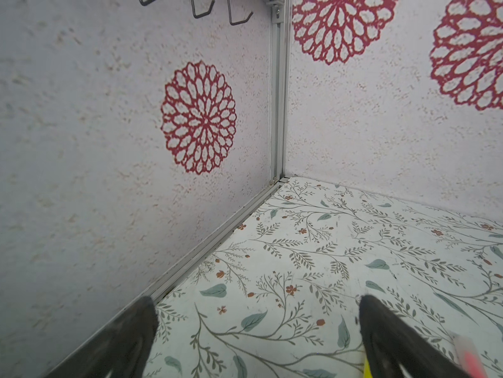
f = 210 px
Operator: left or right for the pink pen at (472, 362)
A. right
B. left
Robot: A. right
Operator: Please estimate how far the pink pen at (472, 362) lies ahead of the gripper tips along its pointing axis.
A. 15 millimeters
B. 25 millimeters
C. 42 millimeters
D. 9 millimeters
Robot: C. 42 millimeters
